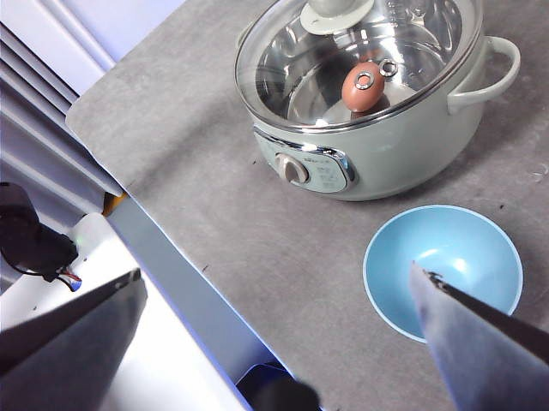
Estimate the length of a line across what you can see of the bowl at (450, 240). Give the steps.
Actual span ≈ 12.1 cm
Edge pixels: (366, 292), (512, 244)
Apparent span = sqrt((512 - 366)^2 + (292 - 244)^2) = 154 px
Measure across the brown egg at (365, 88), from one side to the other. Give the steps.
Actual span ≈ 4.3 cm
Edge pixels: (349, 72), (377, 100)
Apparent span = sqrt((377 - 349)^2 + (100 - 72)^2) = 40 px
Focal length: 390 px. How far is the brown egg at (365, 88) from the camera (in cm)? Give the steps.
Depth = focal length * actual span / apparent span = 390 * 4.3 / 40 = 41.9 cm
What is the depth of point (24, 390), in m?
0.076
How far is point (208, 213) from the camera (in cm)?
51.2
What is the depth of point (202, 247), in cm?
48.6
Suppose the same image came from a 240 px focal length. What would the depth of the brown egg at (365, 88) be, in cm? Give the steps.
Depth = focal length * actual span / apparent span = 240 * 4.3 / 40 = 25.8 cm
